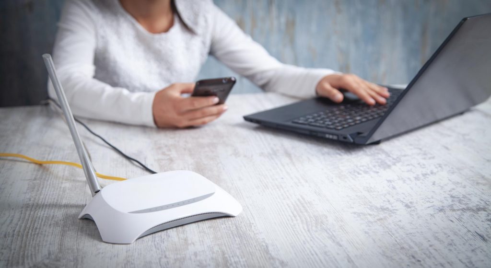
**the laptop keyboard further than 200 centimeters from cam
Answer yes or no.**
no

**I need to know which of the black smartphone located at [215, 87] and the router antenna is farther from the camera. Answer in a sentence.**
Between the black smartphone located at [215, 87] and the router antenna, the object deeper in the scene is the black smartphone.

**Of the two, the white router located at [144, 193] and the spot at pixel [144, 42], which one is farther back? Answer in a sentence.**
Of the white router located at [144, 193] and the spot at pixel [144, 42], the camera is farther from the spot at pixel [144, 42].

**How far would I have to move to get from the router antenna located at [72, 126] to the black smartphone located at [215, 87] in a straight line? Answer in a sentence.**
Going straight from the router antenna located at [72, 126] to the black smartphone located at [215, 87] covers 32.0 centimeters.

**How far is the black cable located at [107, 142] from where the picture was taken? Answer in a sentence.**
Judging by eye, the black cable located at [107, 142] is 108.4 centimeters from the camera.

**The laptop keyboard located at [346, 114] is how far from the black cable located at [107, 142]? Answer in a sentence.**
Measured point to point, the black cable located at [107, 142] and the laptop keyboard located at [346, 114] are 40.9 centimeters apart.

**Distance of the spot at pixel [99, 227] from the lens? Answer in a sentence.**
The distance between the camera and the spot at pixel [99, 227] comes out to 80.3 centimeters.

